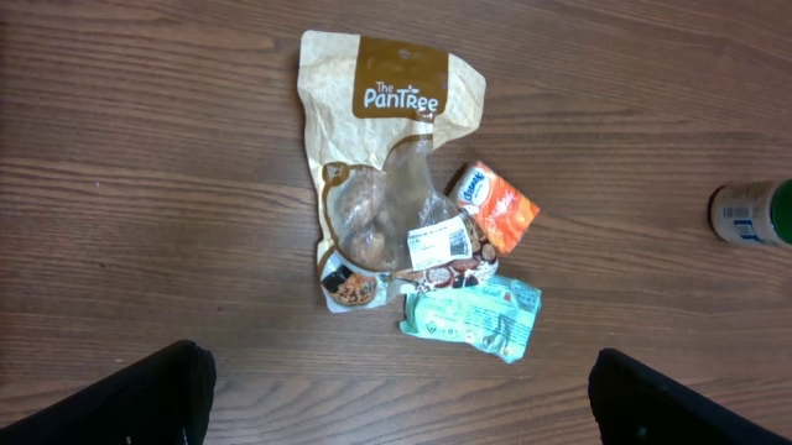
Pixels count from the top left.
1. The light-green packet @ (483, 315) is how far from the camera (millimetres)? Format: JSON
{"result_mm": 344}
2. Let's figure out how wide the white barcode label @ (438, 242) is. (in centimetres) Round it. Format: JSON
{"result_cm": 3}
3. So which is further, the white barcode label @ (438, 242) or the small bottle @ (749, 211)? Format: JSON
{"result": "small bottle"}
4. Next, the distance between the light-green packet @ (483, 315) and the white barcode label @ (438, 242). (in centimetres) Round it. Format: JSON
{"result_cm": 8}
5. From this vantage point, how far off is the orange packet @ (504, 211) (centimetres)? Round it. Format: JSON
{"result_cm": 35}
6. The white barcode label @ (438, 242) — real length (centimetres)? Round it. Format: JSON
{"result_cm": 5}
